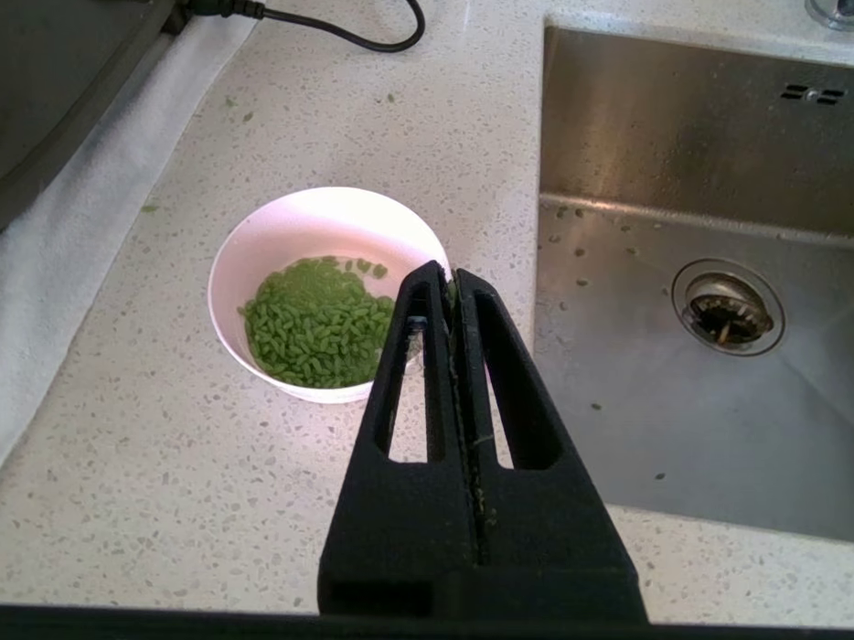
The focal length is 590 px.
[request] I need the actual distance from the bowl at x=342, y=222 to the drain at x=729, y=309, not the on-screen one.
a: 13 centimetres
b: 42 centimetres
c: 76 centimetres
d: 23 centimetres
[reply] b
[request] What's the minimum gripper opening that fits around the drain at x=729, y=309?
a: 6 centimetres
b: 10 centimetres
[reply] b
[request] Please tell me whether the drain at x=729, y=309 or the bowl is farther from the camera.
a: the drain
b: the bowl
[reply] a
